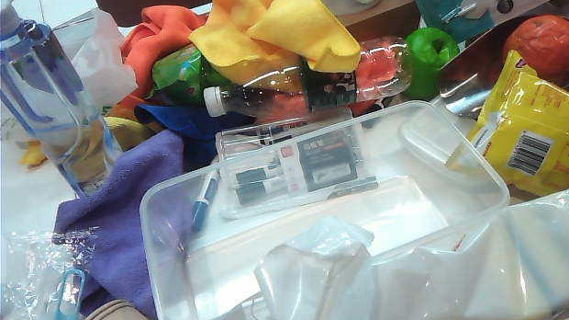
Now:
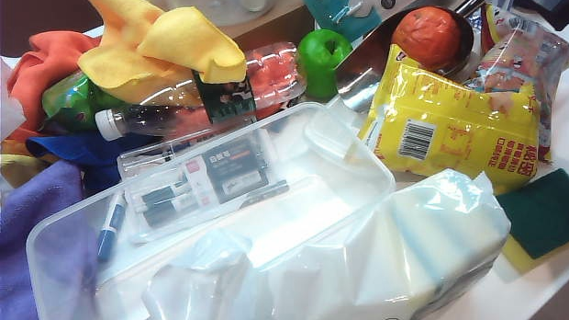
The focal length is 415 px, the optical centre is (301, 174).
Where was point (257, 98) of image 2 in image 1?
[358, 91]
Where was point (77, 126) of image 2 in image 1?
[184, 99]
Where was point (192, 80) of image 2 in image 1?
[298, 66]
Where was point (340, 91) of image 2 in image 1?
[442, 93]
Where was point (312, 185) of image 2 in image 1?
[402, 185]
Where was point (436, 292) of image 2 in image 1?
[550, 316]
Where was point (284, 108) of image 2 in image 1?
[380, 104]
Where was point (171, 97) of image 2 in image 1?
[273, 82]
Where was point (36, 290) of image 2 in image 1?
[146, 247]
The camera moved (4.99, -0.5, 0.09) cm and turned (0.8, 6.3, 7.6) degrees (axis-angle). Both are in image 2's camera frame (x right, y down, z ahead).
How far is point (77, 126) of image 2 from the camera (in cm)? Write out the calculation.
Match in image 1: (184, 99)
Lens distortion: small
Corrected for the turn = (184, 99) rotated by (-0.8, -6.3, -7.6) degrees = (124, 122)
Parallax in x = 124 - 77 = 47 px
Pixels from centre = 124 - 301 = -177 px
Depth = (focal length * move right - pixels from centre * move ahead) / parallax = (415 * 4.99 - (-177) * 0.09) / 47 = (2070.85 - (-15.93)) / 47 = 2086.78 / 47 = 44.4 cm
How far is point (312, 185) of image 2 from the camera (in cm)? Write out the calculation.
Match in image 1: (402, 185)
Lens distortion: small
Corrected for the turn = (402, 185) rotated by (-0.8, -6.3, -7.6) degrees = (356, 180)
Parallax in x = 356 - 312 = 44 px
Pixels from centre = 356 - 301 = 55 px
Depth = (focal length * move right - pixels from centre * move ahead) / parallax = (415 * 4.99 - 55 * 0.09) / 44 = (2070.85 - 4.95) / 44 = 2065.9 / 44 = 47.0 cm
